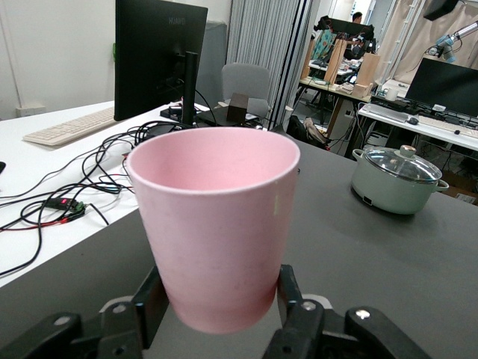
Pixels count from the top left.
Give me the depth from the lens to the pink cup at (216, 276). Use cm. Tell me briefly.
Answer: The pink cup at (216, 276) sits 11.1 centimeters from the camera.
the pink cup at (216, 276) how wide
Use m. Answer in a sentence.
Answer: The breadth of the pink cup at (216, 276) is about 0.058 meters.
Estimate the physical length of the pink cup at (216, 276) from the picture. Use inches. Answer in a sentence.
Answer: In real life, the pink cup at (216, 276) is about 3.9 inches long.
